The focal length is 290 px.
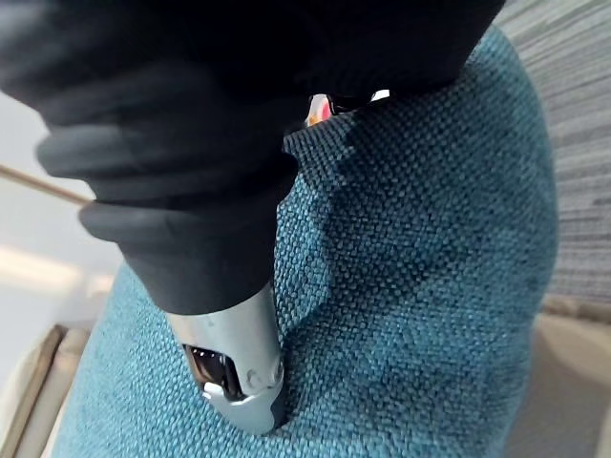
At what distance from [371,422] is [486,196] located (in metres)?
0.07

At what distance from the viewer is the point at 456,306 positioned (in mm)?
81

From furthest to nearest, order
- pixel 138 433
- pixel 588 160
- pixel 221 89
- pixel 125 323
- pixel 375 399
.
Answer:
1. pixel 588 160
2. pixel 125 323
3. pixel 138 433
4. pixel 375 399
5. pixel 221 89

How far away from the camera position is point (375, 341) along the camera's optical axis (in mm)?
81

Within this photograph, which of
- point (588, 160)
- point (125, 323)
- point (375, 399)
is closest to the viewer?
point (375, 399)

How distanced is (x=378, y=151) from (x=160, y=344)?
110mm

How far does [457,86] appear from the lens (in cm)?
8.2

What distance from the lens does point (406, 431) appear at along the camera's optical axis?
0.08 m

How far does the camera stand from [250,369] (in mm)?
76

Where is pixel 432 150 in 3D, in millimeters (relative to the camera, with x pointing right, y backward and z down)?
(39, -85, -26)

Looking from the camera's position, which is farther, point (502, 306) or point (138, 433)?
point (138, 433)

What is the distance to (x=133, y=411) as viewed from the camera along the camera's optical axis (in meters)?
0.11

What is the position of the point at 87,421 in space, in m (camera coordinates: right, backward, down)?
(-0.097, -0.131, 0.083)

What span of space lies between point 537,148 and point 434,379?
0.07 metres

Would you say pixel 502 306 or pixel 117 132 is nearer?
pixel 117 132

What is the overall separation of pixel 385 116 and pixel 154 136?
0.07 m

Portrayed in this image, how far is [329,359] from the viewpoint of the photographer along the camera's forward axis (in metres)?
0.08

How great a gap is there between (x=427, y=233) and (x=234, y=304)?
2.21 inches

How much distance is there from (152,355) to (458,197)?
0.410 feet

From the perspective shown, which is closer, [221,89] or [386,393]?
[221,89]

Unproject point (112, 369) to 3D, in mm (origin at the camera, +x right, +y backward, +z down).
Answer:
(-86, -132, 60)

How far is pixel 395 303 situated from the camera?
0.268 ft

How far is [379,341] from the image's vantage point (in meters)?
0.08
